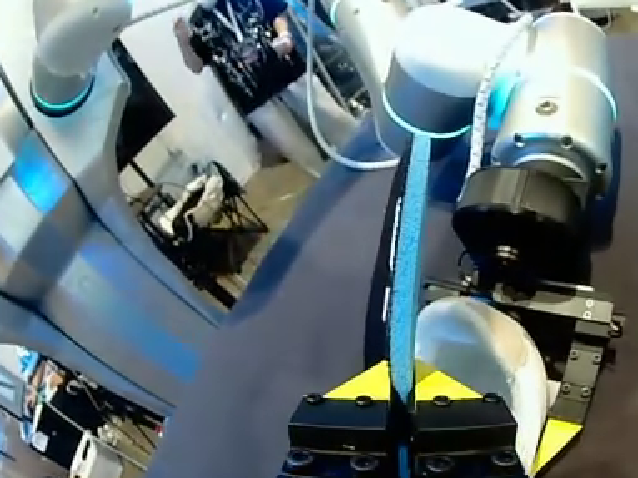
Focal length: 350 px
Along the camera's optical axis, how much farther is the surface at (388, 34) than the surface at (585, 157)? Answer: 6.3 inches
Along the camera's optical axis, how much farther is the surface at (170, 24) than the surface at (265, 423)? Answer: 83.2 inches
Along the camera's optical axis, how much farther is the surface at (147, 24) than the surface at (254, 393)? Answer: 75.9 inches
